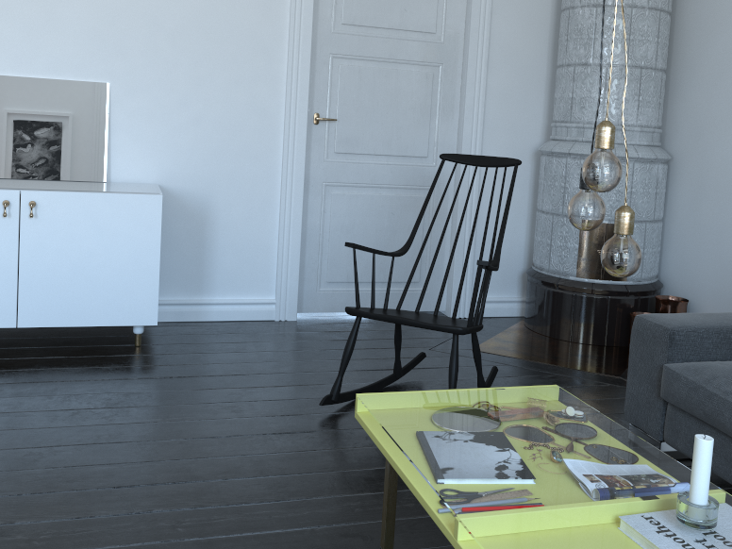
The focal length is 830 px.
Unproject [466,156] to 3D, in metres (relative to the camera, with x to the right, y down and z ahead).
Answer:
(0.46, -0.54, 3.73)

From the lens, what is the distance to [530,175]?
496 cm

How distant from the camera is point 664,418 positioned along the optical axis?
9.53 ft

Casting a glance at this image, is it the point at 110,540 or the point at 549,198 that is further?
the point at 549,198

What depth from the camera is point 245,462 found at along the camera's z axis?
9.08ft

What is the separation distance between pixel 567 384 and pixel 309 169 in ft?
6.02

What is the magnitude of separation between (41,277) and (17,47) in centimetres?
119

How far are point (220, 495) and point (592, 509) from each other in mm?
8552

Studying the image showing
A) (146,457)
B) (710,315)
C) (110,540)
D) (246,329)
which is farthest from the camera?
(246,329)

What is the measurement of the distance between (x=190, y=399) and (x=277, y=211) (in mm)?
1498

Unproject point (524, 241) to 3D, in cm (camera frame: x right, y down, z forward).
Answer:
(97, -20, 503)

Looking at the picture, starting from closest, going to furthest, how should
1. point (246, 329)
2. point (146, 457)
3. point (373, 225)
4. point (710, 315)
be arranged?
point (146, 457) < point (710, 315) < point (246, 329) < point (373, 225)

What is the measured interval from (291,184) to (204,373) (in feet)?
4.24

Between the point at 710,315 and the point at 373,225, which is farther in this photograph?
the point at 373,225

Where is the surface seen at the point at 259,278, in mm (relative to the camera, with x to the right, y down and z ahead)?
(-582, 19, 4611)

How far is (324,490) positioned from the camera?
2593 mm

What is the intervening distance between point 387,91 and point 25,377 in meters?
2.40

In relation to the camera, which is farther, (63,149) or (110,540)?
(63,149)

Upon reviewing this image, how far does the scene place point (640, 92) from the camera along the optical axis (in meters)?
4.34

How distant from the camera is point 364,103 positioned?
4.64m

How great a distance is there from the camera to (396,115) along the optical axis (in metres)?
4.71

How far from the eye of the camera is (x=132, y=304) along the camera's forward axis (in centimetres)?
389

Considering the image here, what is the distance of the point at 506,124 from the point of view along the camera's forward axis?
4.85 metres
